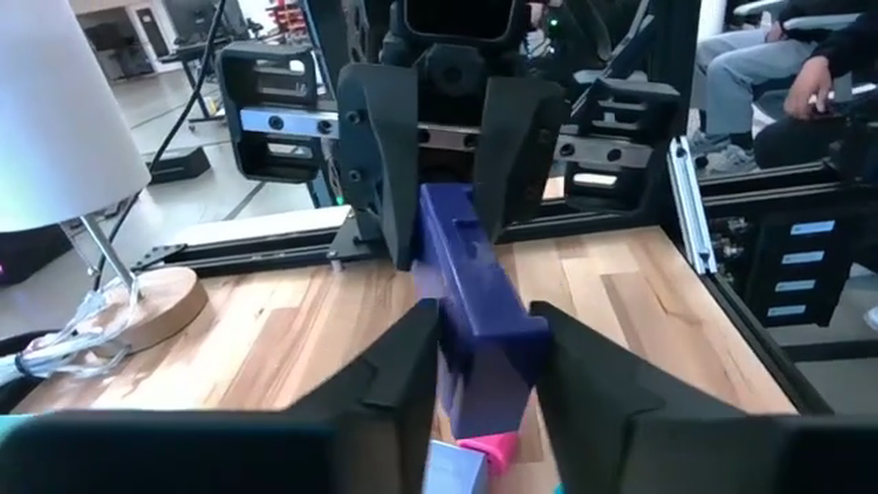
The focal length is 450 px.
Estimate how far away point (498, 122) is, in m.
0.156
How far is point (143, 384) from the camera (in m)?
0.458
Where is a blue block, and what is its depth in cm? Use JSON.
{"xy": [495, 342], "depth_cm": 8.6}
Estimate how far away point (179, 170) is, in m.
3.400
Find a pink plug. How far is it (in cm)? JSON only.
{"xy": [495, 446], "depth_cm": 30.1}
